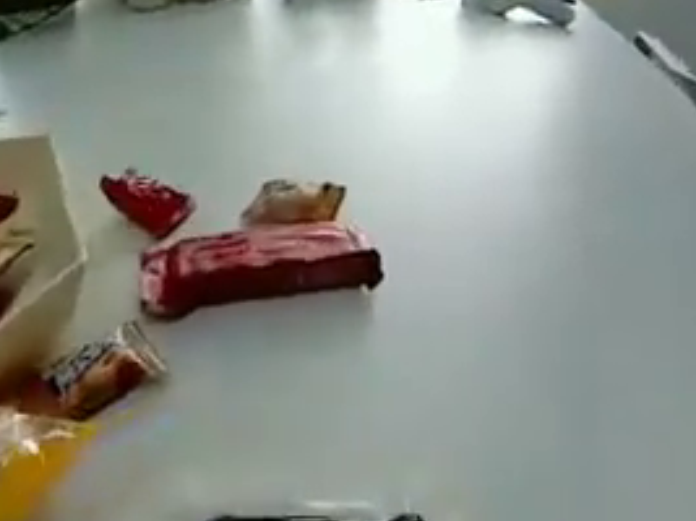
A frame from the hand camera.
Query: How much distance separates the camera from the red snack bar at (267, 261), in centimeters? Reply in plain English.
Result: The red snack bar at (267, 261) appears at a camera distance of 18.9 cm.
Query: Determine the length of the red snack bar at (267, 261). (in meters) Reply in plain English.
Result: The span of the red snack bar at (267, 261) along its longest direction is 0.082 m.
